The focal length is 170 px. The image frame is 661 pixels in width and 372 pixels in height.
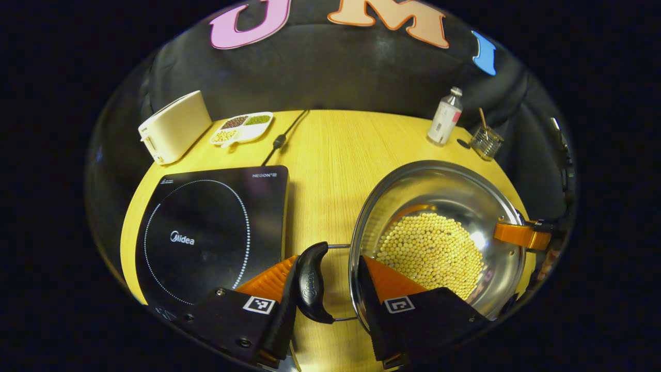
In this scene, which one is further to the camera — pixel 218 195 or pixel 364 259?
pixel 218 195

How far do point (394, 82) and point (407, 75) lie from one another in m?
0.052

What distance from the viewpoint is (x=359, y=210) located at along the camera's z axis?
23.4 cm

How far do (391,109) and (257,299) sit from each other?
0.595 m

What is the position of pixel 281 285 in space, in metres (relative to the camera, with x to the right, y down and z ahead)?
(-0.033, 0.074, 0.088)

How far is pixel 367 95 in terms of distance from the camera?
1.388ft

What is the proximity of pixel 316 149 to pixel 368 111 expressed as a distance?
0.952 feet

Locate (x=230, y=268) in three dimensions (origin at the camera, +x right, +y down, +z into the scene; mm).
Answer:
(-103, 94, 127)

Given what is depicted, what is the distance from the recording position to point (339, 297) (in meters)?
0.152

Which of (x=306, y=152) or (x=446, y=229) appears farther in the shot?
(x=306, y=152)

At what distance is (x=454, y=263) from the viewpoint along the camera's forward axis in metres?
0.157

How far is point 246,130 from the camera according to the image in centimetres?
35.7

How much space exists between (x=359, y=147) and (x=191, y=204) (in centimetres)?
33.0

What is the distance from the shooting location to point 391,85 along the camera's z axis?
381 mm

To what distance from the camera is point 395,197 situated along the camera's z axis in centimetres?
18.8

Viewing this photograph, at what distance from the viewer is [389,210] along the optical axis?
0.191 m

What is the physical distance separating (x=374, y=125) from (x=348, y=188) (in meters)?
0.264

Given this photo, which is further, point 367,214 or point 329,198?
point 329,198

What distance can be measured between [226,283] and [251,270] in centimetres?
3.7

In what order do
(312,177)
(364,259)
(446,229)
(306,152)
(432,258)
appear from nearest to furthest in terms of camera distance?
(364,259), (432,258), (446,229), (312,177), (306,152)

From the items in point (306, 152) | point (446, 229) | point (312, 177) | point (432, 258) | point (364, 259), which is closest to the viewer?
point (364, 259)

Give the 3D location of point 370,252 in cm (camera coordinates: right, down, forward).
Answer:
(4.6, 8.5, 17.4)

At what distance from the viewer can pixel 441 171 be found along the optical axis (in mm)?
179
